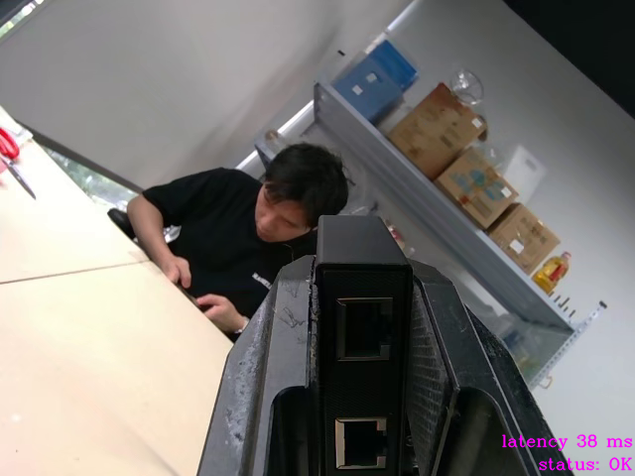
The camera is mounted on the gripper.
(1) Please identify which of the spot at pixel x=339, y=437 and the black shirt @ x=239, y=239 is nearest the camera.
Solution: the spot at pixel x=339, y=437
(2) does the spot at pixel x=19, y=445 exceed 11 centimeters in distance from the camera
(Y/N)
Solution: Y
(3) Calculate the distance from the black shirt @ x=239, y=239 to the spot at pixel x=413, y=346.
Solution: ~94.9 centimeters
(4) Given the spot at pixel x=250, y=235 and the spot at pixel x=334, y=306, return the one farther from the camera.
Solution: the spot at pixel x=250, y=235
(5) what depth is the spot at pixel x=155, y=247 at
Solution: ~91.6 centimeters
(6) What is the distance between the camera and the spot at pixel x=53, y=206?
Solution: ~53.5 centimeters
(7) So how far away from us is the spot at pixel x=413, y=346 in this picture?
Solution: ~7.8 centimeters
